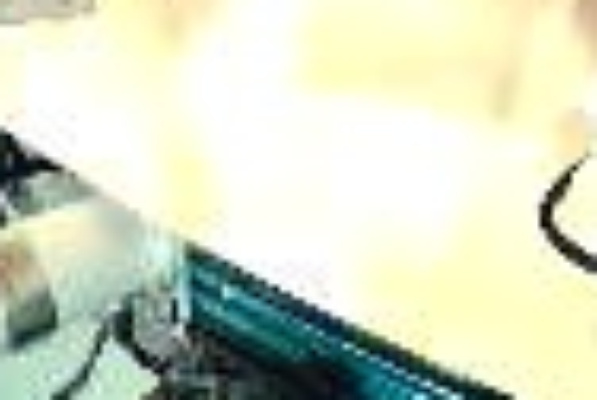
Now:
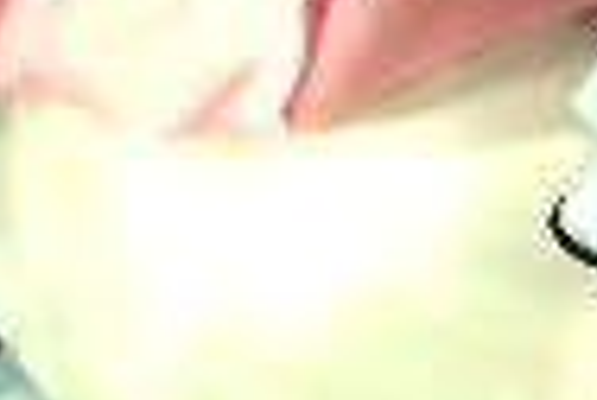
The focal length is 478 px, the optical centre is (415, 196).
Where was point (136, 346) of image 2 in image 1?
[378, 30]
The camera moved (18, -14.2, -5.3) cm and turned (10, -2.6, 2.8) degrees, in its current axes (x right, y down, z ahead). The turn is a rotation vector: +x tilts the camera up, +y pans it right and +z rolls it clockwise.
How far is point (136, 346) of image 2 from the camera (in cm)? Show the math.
Match in image 1: (378, 30)
Lens distortion: too large to triangulate
Estimated depth ≈ 29.0 cm
